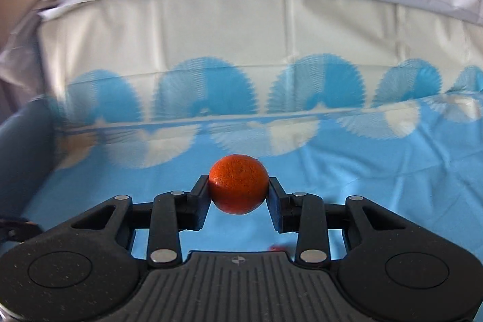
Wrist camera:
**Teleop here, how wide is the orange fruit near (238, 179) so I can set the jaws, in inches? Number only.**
1.2

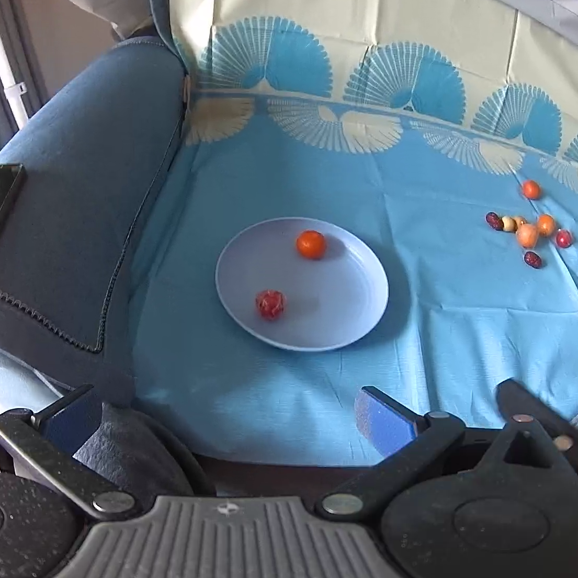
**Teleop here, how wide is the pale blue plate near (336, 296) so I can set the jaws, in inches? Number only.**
7.6

